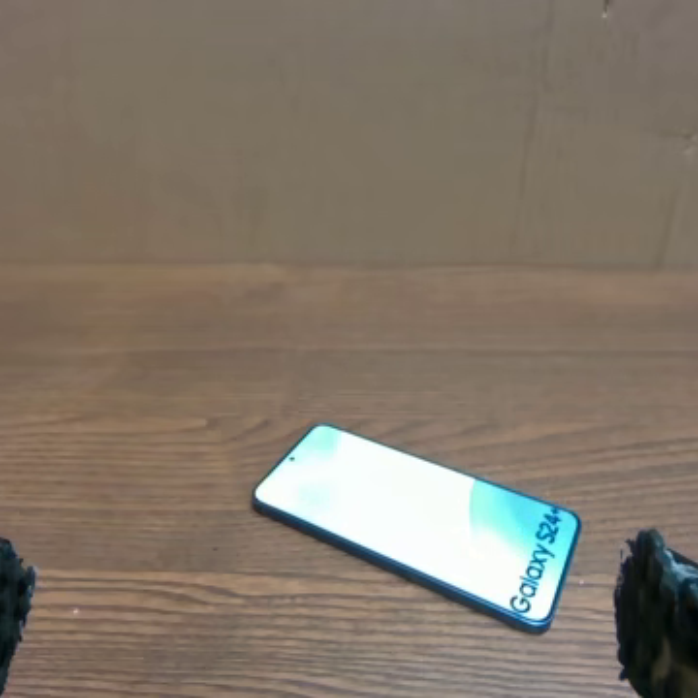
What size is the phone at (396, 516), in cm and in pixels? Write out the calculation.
Actual size ≈ 15.6 cm
Edges: (270, 471), (564, 576)
Size in pixels = sqrt((564 - 270)^2 + (576 - 471)^2) = 312 px
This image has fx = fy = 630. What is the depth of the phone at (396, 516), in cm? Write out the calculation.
Distance from the camera = focal length * actual size / size in pixels = 630 * 15.6 / 312 = 31.5 cm
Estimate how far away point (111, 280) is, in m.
0.585
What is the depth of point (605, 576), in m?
0.296
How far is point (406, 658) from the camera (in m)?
0.261
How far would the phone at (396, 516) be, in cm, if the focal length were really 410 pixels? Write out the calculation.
Distance from the camera = focal length * actual size / size in pixels = 410 * 15.6 / 312 = 20.5 cm
